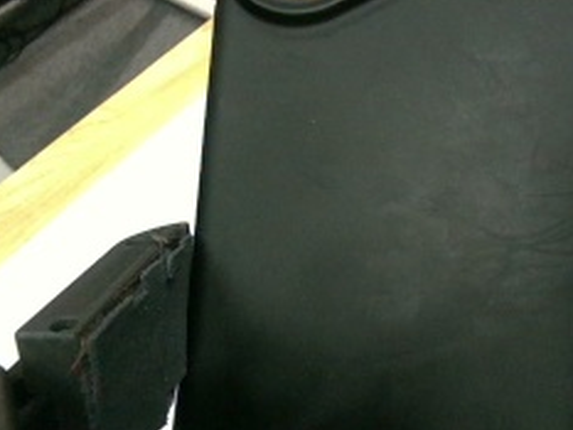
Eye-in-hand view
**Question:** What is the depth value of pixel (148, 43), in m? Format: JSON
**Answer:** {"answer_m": 1.653}

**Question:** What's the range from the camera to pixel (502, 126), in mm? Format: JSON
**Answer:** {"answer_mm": 91}

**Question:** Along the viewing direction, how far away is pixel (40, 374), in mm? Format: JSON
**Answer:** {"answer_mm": 65}

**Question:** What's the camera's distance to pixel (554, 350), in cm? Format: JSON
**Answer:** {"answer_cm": 8.1}

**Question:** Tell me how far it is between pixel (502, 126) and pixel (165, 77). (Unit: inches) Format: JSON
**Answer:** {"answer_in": 15.4}

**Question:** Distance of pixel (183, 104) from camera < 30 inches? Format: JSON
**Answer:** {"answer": true}

